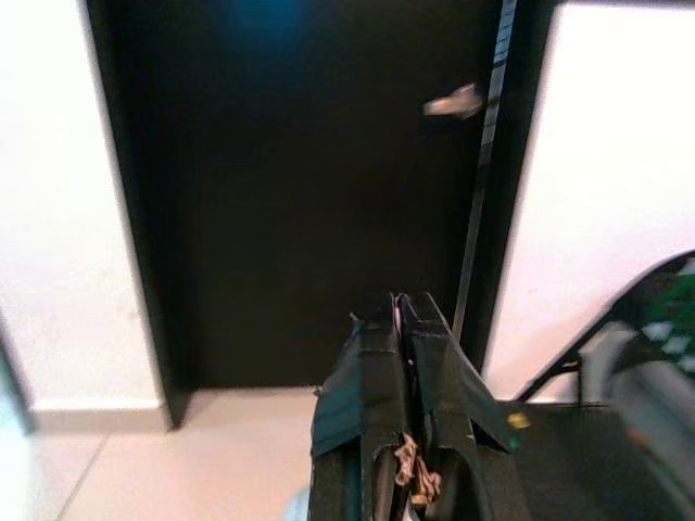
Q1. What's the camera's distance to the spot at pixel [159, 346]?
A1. 1011 millimetres, roughly.

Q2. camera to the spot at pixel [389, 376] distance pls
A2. 75 millimetres, roughly.

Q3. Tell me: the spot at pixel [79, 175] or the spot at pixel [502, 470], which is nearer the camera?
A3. Going with the spot at pixel [502, 470].

